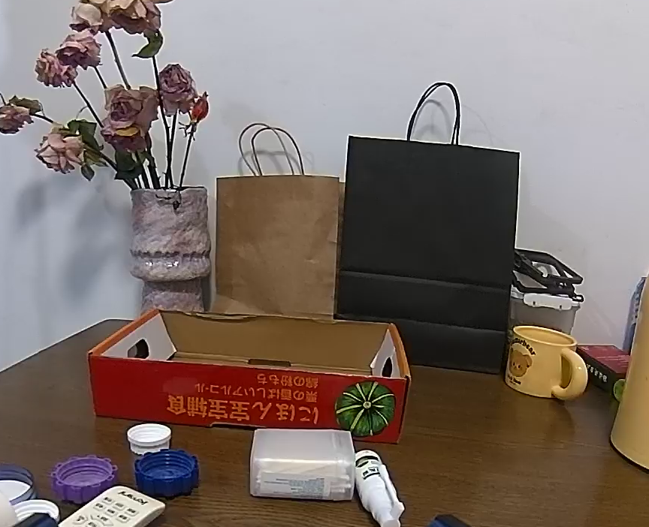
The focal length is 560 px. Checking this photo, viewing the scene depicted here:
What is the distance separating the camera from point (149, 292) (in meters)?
0.862

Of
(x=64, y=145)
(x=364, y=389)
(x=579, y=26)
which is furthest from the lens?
(x=579, y=26)

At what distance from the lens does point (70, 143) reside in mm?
753

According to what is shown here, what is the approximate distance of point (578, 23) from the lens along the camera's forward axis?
2.657 ft

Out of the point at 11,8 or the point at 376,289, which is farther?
the point at 11,8

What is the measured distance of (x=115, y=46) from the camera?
923mm

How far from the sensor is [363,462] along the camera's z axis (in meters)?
0.431

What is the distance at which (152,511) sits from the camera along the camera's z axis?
13.40 inches

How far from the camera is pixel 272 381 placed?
520 millimetres

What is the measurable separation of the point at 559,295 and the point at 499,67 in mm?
371

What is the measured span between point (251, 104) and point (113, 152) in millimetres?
239

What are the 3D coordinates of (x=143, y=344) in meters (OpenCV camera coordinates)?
(-0.223, 0.097, 0.663)

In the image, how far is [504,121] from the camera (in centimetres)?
85.3

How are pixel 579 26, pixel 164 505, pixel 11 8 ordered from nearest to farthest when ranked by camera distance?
1. pixel 164 505
2. pixel 579 26
3. pixel 11 8

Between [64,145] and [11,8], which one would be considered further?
[11,8]

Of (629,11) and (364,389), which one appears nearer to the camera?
(364,389)

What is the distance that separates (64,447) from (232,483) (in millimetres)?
172

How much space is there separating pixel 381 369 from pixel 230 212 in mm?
373

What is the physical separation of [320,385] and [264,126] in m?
0.527

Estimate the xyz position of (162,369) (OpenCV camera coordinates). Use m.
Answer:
(-0.158, 0.102, 0.523)

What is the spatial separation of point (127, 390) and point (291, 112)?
54.9cm

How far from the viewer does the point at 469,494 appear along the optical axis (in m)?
0.438

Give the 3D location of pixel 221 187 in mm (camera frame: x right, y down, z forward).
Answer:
(-164, -127, 900)
